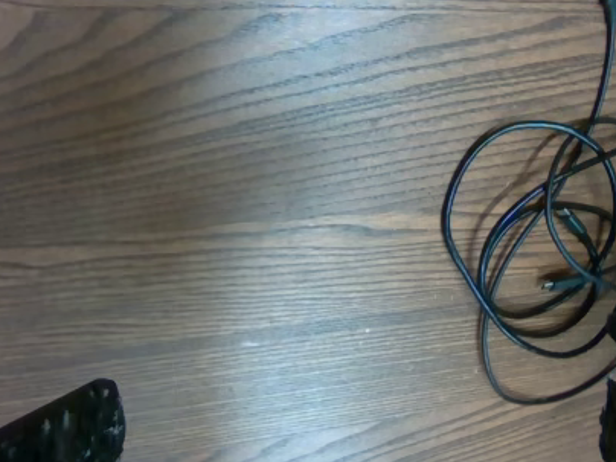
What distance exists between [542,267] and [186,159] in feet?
0.836

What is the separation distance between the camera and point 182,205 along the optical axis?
30.1 centimetres

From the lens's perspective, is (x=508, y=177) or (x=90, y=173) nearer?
(x=90, y=173)

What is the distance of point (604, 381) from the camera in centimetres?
38.9

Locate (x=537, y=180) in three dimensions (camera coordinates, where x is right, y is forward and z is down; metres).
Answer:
(0.158, 0.325, -0.035)

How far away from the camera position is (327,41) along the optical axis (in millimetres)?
283

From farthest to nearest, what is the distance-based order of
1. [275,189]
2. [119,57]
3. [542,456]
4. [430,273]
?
[542,456], [430,273], [275,189], [119,57]

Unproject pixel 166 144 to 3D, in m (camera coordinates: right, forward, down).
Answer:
(-0.078, 0.290, -0.049)

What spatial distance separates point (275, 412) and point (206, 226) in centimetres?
14.3

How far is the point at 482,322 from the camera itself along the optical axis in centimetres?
35.1

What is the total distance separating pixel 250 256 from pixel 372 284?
0.273ft

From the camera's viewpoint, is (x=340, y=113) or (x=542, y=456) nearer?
(x=340, y=113)

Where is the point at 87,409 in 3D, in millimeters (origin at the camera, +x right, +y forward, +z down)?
(-37, 88, 30)

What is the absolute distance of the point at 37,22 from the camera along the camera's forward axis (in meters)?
0.265

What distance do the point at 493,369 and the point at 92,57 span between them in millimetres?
337

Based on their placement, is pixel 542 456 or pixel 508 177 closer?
pixel 508 177

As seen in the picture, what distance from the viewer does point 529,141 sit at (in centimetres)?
31.5

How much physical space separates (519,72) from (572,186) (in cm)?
9.2

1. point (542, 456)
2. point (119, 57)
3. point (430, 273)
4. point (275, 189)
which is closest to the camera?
point (119, 57)

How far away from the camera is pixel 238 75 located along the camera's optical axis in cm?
28.3

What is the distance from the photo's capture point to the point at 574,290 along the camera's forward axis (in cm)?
35.5

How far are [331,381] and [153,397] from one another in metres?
0.118

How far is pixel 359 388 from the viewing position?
356 millimetres
